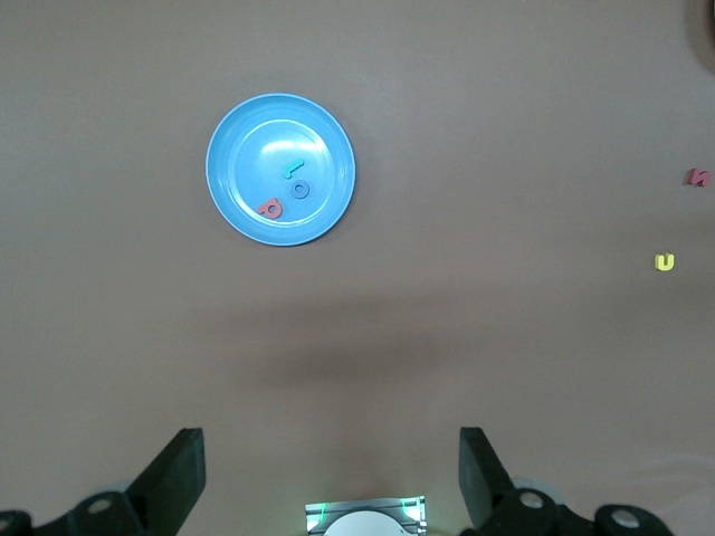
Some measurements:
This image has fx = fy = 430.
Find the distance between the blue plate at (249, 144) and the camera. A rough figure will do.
I'd say 0.58 metres.
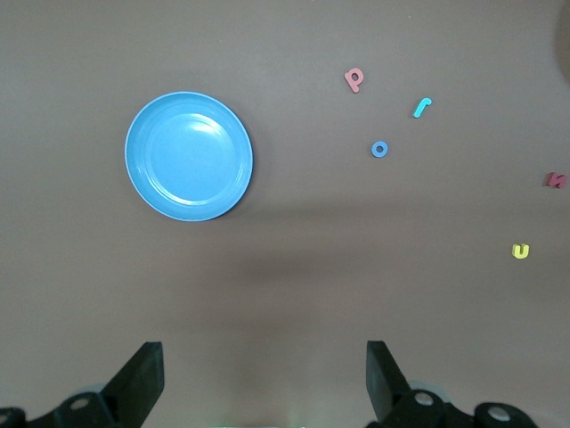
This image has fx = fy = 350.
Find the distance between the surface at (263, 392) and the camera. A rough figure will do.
I'd say 0.66 metres.
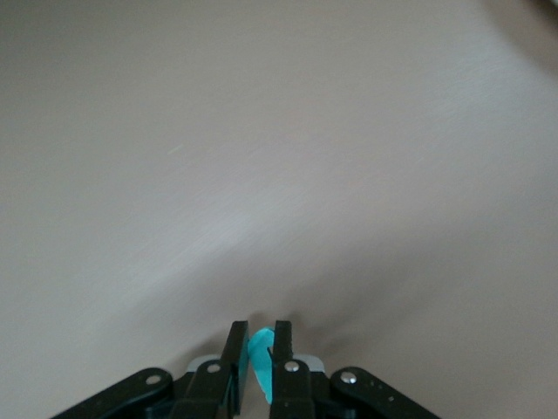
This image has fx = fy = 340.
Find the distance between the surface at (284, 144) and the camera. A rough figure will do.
I'd say 0.19 metres.
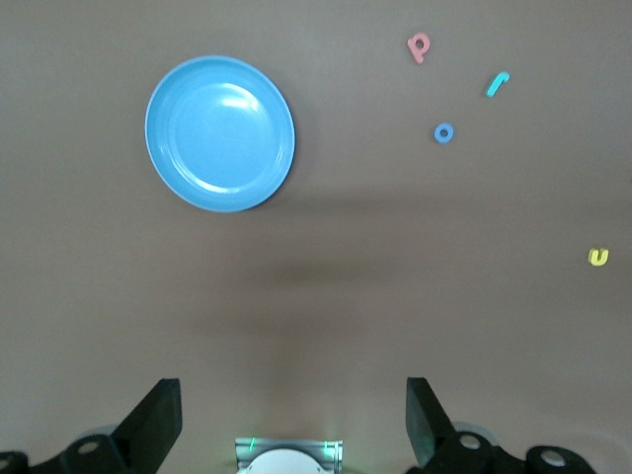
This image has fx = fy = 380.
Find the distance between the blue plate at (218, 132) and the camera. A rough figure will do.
I'd say 0.52 metres.
